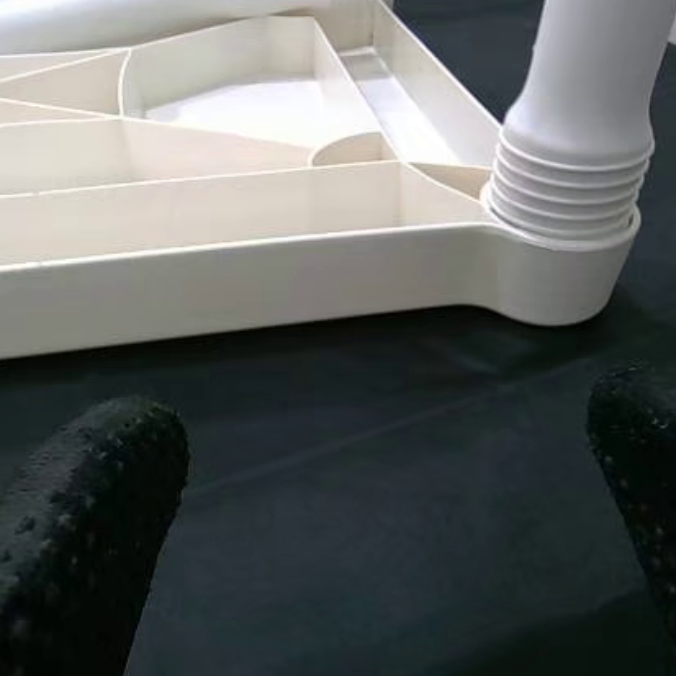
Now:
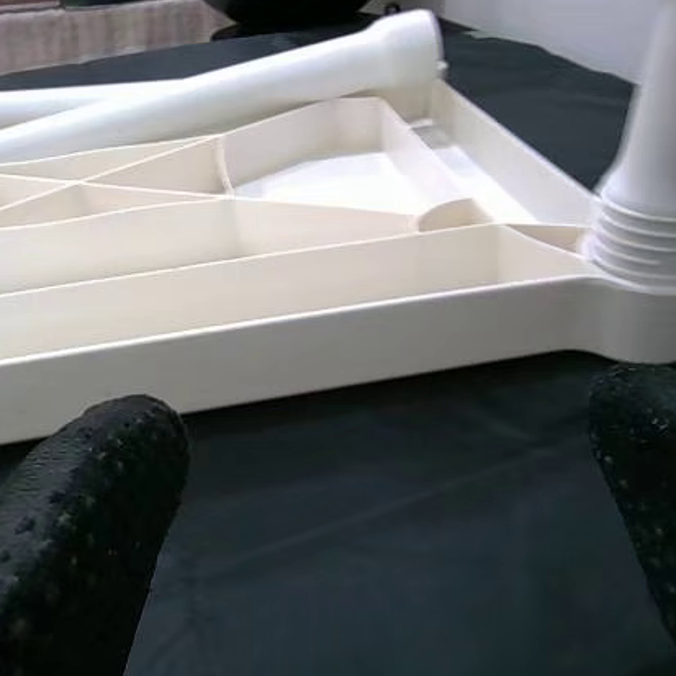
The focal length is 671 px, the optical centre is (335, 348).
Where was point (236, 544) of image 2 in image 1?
hidden
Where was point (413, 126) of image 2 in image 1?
[348, 53]
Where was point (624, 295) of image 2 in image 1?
[520, 248]
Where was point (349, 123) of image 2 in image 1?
[276, 44]
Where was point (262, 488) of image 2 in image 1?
hidden
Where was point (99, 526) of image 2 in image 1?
on the gripper
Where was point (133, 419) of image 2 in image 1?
on the gripper
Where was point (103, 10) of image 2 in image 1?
out of view
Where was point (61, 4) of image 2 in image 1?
out of view
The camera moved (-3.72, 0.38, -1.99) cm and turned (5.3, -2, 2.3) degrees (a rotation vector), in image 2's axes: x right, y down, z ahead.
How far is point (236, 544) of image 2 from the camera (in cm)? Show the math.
In image 1: hidden, so can't triangulate
Depth ≈ 19.5 cm
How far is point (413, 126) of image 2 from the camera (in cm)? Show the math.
In image 1: (348, 53)
Lens distortion: small
Corrected for the turn = (348, 53) rotated by (-5.3, 2, -2.3) degrees = (360, 123)
Parallax in x = 360 − 413 = -53 px
Pixels from centre = 360 − 335 = 25 px
Depth = (focal length × move right − pixels from centre × move ahead) / parallax = (671 × (-3.72) − 25 × (-1.99)) / (-53) = (-2496.12 − (-49.75)) / (-53) = -2446.37 / (-53) = 46.2 cm
